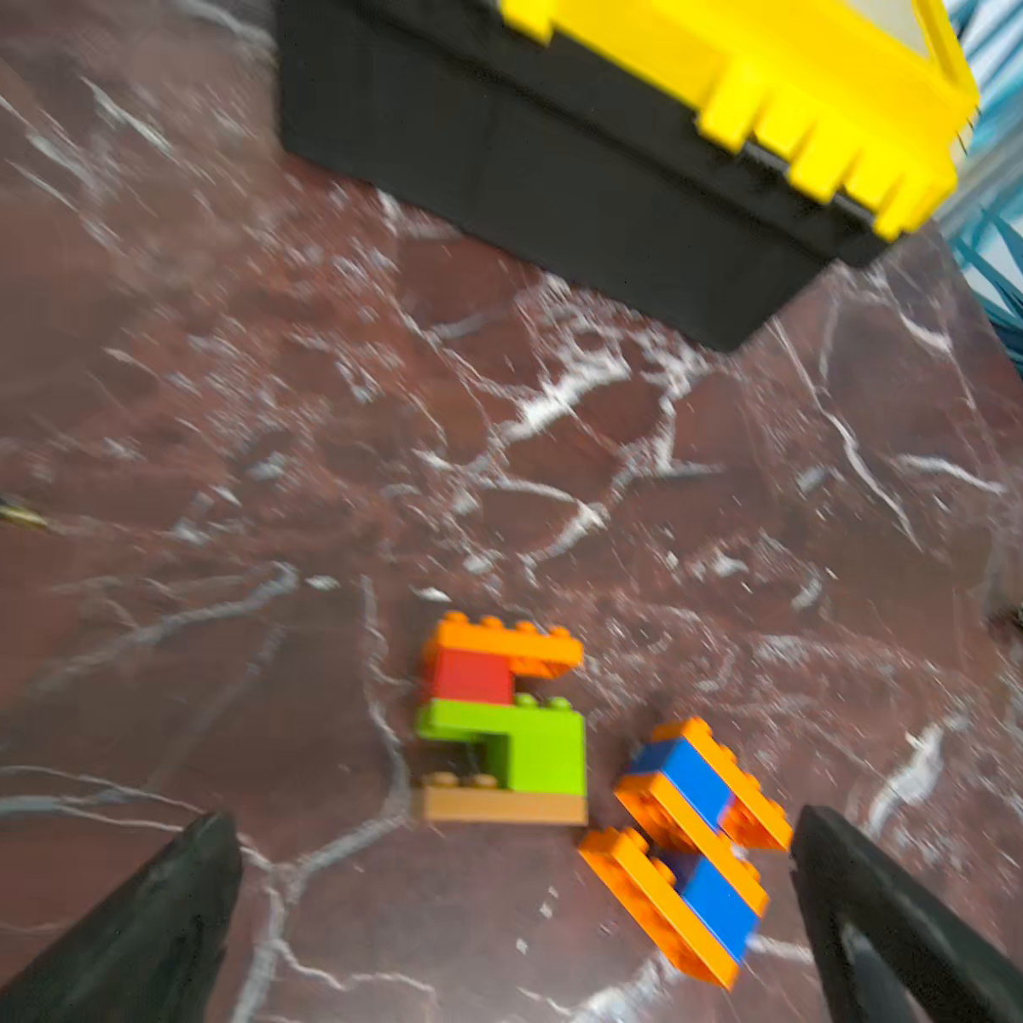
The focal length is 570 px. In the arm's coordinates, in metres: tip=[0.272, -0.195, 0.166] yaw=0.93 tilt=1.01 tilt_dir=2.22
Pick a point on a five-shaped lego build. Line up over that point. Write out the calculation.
Five-shaped lego build: at (695, 897)
Where the gripper would land: (356, 833)
Gap right in the picture ≈ 0.130 m
Gap up in the picture ≈ -0.022 m
Picture right, in the arm's axes = (cos(yaw), sin(yaw)) = (cos(0.93), sin(0.93)) = (0.598, 0.802)
Picture up, in the arm's axes = (-sin(yaw), cos(yaw)) = (-0.802, 0.598)
Move = gap right × picture right + gap up × picture up = 0.130 × (0.598, 0.802) + (-0.022) × (-0.802, 0.598) = (0.095, 0.091) m
Goal = tip + move = (0.272, -0.195) + (0.095, 0.091) = (0.367, -0.104) m
Distance to move = √(0.095² + 0.091²) = 0.132 m
Lined up before the move (within 0.02 m)? 0.132 ≥ 0.02, so no
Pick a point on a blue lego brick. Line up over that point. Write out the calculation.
Blue lego brick: at (672, 758)
Where the gripper would land: (356, 833)
Gap right in the picture ≈ 0.126 m
Gap up in the picture ≈ 0.027 m
Picture right, in the arm's axes = (cos(yaw), sin(yaw)) = (cos(0.93), sin(0.93)) = (0.598, 0.802)
Picture up, in the arm's axes = (-sin(yaw), cos(yaw)) = (-0.802, 0.598)
Move = gap right × picture right + gap up × picture up = 0.126 × (0.598, 0.802) + 0.027 × (-0.802, 0.598) = (0.054, 0.117) m
Goal = tip + move = (0.272, -0.195) + (0.054, 0.117) = (0.326, -0.078) m
Distance to move = √(0.054² + 0.117²) = 0.129 m
Lined up before the move (within 0.02 m)? 0.129 ≥ 0.02, so no
